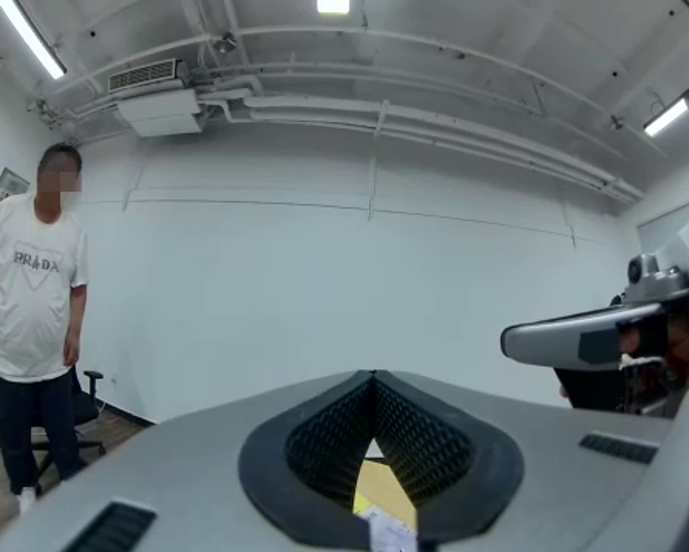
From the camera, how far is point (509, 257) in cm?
194.0

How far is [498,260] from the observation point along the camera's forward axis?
1.931 meters

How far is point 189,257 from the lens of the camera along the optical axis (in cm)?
188.4

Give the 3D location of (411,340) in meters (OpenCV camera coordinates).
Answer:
(0.529, 0.526, 1.791)

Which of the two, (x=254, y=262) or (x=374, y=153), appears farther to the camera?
(x=374, y=153)

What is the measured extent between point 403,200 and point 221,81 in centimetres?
202.2

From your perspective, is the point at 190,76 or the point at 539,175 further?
the point at 539,175

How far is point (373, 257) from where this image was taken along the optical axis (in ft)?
6.259

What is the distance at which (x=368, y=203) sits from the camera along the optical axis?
2.001 m

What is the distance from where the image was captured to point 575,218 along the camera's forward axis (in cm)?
209.3

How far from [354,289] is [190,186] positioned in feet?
6.155

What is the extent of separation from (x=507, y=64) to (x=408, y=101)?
1208 mm

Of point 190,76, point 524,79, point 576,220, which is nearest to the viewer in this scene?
point 190,76

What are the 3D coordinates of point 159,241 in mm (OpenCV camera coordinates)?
(-1729, -291, 1904)

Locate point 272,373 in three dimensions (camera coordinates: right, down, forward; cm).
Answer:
(-56.0, 75.2, 173.3)

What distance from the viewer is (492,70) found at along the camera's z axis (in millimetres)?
1721

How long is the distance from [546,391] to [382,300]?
194.6 centimetres

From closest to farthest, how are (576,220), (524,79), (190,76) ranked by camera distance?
(190,76) < (524,79) < (576,220)

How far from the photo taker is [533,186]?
2142 mm

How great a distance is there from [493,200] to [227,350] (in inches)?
111.78

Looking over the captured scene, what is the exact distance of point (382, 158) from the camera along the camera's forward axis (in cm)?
210.6

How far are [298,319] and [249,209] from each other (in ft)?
3.453

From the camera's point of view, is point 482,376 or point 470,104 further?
point 470,104
